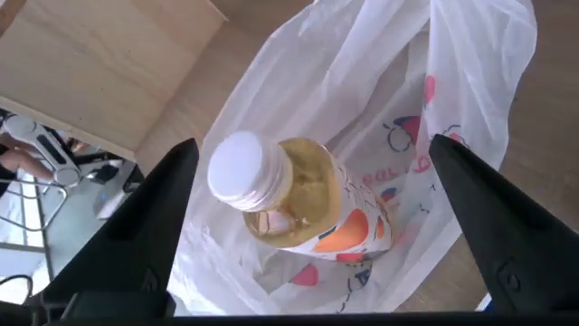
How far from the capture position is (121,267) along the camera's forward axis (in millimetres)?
73

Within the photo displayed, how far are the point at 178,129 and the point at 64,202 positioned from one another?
8.301 ft

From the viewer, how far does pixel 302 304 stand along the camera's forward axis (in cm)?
28.2

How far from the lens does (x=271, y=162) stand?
157mm

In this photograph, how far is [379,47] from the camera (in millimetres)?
322

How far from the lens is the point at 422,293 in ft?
0.838

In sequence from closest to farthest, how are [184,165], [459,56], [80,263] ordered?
[80,263]
[184,165]
[459,56]

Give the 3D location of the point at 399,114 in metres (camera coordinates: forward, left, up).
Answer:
(0.322, -0.120, 0.050)

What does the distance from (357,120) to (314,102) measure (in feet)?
0.184

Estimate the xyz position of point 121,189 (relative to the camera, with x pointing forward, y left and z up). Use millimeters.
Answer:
(1587, 904, -157)

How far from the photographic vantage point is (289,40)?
31.9cm

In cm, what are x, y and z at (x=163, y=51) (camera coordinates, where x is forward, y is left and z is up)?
(55.8, 23.9, 20.7)

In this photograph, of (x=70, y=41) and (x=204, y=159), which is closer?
(x=204, y=159)

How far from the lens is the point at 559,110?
259 mm

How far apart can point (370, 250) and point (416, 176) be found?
3.43 inches

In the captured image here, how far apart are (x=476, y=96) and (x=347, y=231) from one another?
5.70 inches

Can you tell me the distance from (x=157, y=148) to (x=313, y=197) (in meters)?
0.479

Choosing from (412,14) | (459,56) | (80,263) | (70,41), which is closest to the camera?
(80,263)

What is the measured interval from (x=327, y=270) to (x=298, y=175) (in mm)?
151

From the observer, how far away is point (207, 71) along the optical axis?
586 mm

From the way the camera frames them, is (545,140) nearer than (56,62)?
Yes

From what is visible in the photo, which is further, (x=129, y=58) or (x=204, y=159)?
(x=129, y=58)

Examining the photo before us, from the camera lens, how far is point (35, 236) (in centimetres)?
242.4
